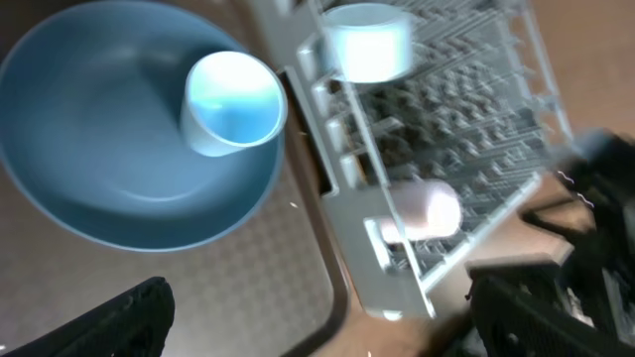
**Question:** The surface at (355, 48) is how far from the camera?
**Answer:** 31.0 cm.

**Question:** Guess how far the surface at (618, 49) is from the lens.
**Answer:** 61.9 cm.

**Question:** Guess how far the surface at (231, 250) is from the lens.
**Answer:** 31.4 cm.

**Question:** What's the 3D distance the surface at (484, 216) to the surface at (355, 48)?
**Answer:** 35.9 cm.

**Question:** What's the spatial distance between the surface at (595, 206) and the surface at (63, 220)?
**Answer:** 34.6 cm.

